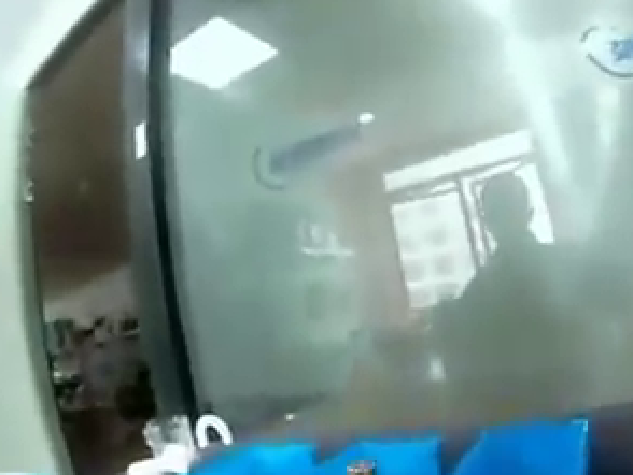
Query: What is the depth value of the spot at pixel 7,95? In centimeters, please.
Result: Roughly 160.4 cm
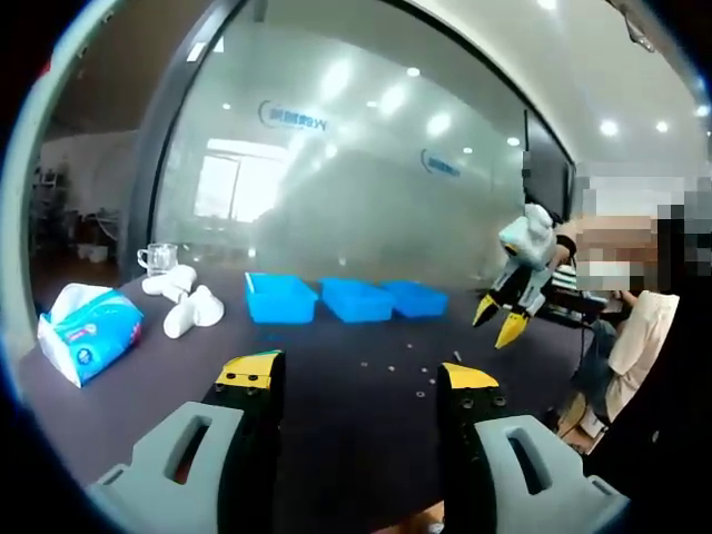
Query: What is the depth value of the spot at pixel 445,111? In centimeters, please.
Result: Roughly 91.0 cm
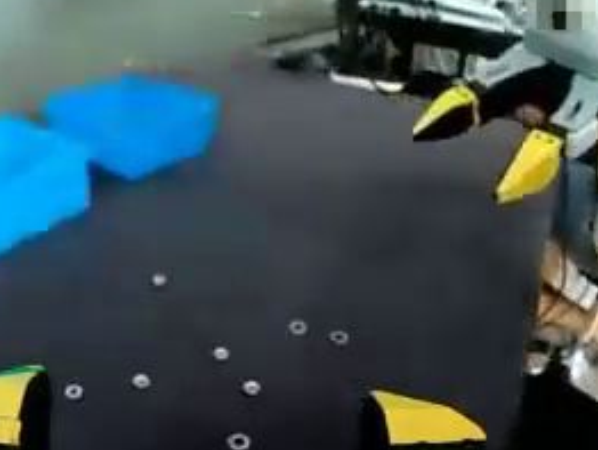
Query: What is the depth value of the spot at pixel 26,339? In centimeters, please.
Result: Roughly 25.3 cm
